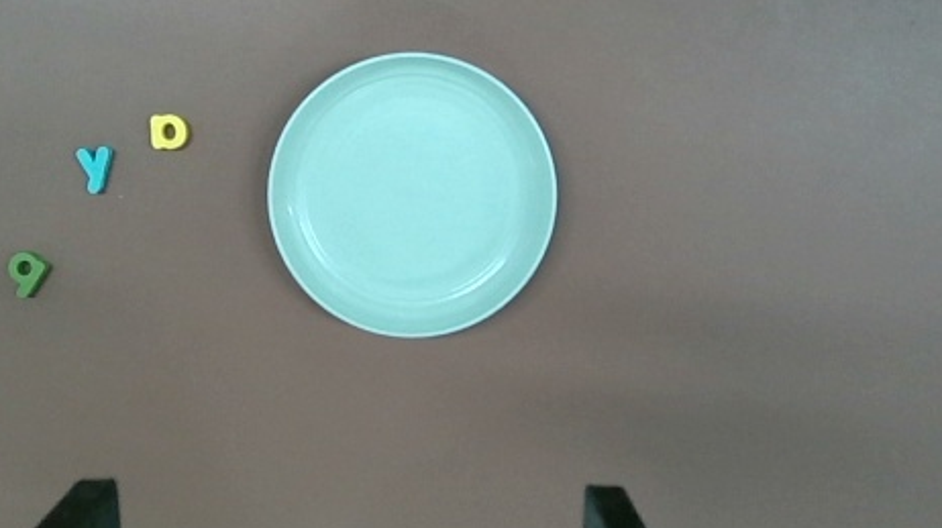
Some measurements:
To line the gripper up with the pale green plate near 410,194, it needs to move 1.5 cm right.
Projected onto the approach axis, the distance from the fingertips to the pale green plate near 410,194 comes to 40.4 cm.
